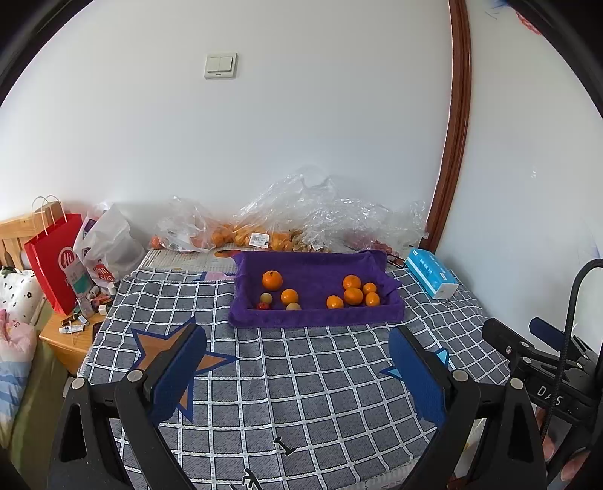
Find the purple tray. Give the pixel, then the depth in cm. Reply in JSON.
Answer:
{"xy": [316, 318], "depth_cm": 40.8}

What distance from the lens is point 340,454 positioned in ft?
0.71

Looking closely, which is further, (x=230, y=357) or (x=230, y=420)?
(x=230, y=357)

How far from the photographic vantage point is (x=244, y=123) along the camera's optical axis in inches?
21.39

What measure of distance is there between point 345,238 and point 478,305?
475 millimetres

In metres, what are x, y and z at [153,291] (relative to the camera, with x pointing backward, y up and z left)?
(-0.419, -0.063, 0.304)

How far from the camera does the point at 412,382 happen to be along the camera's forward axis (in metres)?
0.08

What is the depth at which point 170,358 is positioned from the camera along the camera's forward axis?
0.08 m

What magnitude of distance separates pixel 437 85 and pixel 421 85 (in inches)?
3.26

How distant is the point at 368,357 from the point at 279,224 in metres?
0.42

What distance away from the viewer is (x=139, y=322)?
1.145 ft

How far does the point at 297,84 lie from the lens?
505 millimetres

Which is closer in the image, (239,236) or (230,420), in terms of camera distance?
(230,420)

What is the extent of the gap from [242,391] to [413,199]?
0.79m

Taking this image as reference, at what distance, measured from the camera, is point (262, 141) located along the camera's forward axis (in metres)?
0.58

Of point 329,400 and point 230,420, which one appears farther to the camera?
point 329,400

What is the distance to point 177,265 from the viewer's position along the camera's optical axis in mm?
514

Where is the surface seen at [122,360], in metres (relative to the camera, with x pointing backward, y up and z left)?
(-0.267, -0.156, 0.279)
